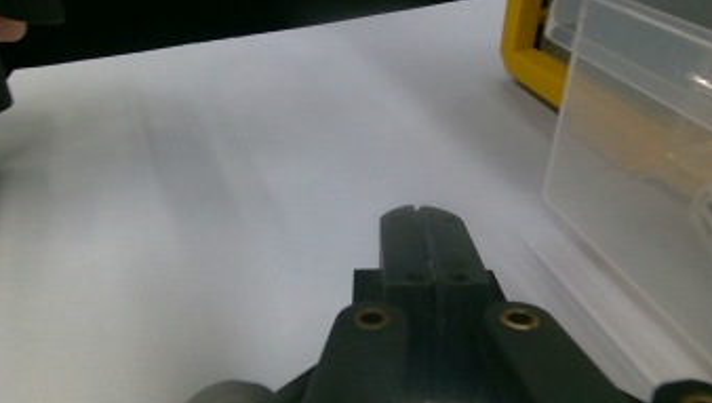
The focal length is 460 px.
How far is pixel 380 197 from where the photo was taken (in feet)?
0.728

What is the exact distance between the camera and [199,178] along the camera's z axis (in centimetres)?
24.2

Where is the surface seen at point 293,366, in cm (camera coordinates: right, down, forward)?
(-2.1, 5.7, 15.6)

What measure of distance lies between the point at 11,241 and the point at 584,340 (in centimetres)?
24.4

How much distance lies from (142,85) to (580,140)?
0.293 meters

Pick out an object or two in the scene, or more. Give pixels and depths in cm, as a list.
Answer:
- drawer wall (689,100): 9.9 cm

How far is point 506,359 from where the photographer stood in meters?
0.058

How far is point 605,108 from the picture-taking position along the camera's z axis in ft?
0.450

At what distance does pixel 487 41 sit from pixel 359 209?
0.215 m

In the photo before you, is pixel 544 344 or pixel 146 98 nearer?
pixel 544 344

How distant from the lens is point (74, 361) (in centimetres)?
16.2

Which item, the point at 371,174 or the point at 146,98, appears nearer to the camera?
the point at 371,174

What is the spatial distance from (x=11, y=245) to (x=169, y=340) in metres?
0.100

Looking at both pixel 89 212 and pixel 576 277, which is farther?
pixel 89 212

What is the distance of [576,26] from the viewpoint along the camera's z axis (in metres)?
0.129

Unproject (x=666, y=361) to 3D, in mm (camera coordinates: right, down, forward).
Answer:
(105, 54, 147)

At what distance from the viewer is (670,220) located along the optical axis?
0.433ft

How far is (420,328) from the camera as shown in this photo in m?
0.077
